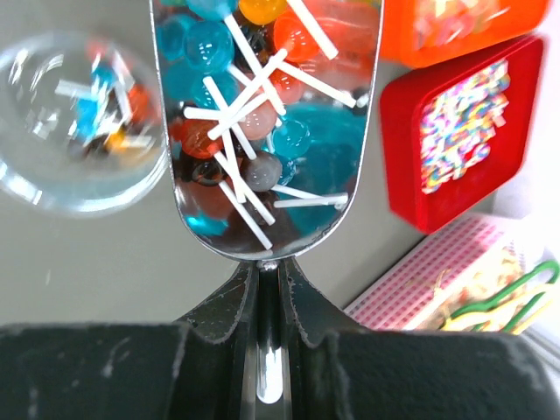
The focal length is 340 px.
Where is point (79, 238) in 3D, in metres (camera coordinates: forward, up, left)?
(0.281, -0.021, 0.166)

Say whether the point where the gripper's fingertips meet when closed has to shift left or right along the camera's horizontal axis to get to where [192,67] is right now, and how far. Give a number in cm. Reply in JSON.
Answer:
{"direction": "left", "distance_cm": 2.2}

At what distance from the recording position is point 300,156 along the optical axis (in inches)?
4.77

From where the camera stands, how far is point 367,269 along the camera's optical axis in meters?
0.500

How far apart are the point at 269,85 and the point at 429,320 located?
452 millimetres

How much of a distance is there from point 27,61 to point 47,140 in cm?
5.1

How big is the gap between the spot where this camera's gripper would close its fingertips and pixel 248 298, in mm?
56

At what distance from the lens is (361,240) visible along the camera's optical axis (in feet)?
1.512

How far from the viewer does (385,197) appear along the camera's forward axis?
44.4 centimetres

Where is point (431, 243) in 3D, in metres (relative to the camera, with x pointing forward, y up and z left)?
(0.504, -0.045, -0.224)

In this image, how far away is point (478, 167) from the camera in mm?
491

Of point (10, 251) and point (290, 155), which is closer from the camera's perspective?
point (290, 155)

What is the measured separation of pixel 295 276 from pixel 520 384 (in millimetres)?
83

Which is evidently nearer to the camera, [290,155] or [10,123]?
[290,155]

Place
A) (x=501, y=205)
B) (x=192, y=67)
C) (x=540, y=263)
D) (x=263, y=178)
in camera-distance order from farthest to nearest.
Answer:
(x=501, y=205) → (x=540, y=263) → (x=263, y=178) → (x=192, y=67)

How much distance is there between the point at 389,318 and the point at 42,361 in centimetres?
46.2

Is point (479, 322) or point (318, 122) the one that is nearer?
point (318, 122)

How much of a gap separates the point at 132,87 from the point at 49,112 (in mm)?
59

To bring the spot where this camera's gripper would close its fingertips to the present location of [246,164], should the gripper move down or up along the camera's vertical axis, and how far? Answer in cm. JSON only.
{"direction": "up", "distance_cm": 3.7}

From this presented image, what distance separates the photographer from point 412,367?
3.2 cm

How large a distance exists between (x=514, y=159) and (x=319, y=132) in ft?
1.505

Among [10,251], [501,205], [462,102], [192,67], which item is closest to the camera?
[192,67]

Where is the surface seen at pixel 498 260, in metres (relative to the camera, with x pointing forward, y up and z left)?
(0.500, -0.070, -0.322)

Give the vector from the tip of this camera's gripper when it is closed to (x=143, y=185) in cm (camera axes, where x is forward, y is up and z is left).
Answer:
(13.8, 4.4, 11.0)

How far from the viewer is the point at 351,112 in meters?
0.112

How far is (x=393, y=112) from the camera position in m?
0.351

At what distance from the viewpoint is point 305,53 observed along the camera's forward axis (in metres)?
0.103
